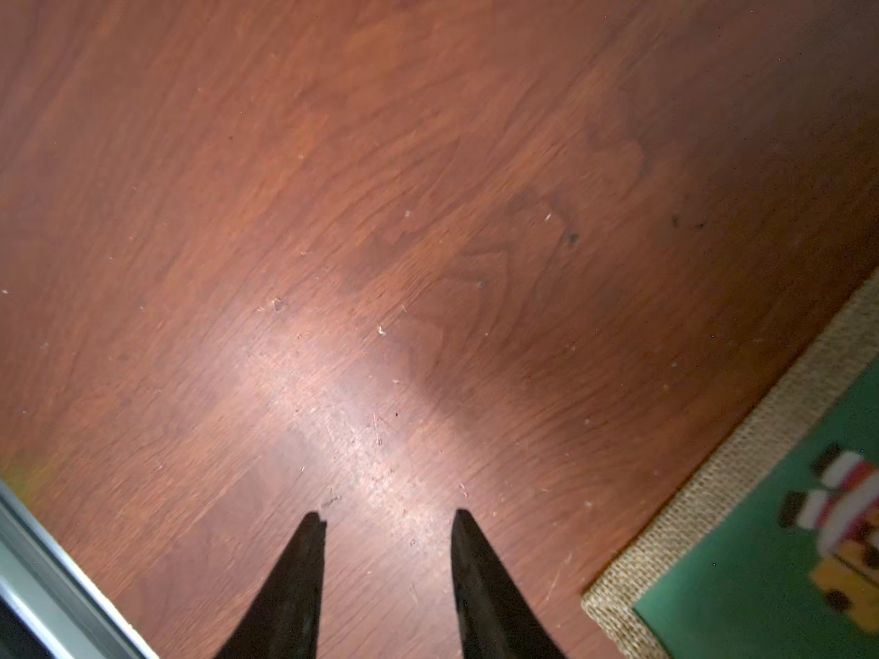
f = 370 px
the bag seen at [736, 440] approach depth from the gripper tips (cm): 4.2
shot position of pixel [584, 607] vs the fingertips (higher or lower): lower
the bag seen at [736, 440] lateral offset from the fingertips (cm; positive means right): 12.4
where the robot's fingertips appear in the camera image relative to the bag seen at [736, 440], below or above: below
